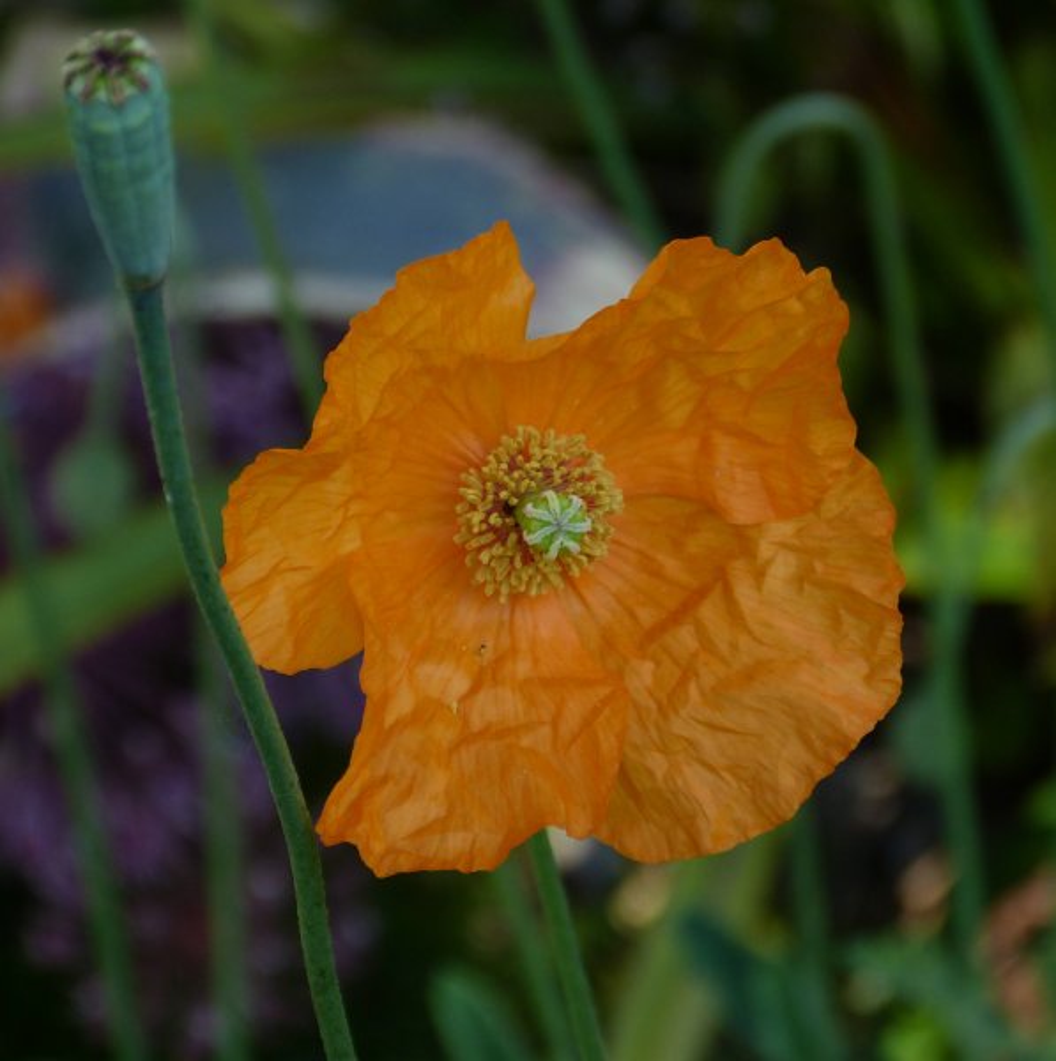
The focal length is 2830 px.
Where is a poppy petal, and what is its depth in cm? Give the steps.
Position in the image: (757, 672)
Edges: (641, 860), (878, 478)
Size in pixels = √((878 − 641)² + (860 − 478)²) = 450 px
Real size ≈ 3.9 cm
Distance from the camera = focal length × real size / size in pixels = 2830 × 3.9 / 450 = 24.5 cm
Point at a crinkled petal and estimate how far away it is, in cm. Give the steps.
Position in the image: (460, 665)
Edges: (418, 375), (489, 867)
Size in pixels = √((489 − 418)² + (867 − 375)²) = 497 px
Real size ≈ 4.3 cm
Distance from the camera = focal length × real size / size in pixels = 2830 × 4.3 / 497 = 24.5 cm
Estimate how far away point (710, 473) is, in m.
0.258
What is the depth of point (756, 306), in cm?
24.3
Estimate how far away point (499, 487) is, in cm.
26.9
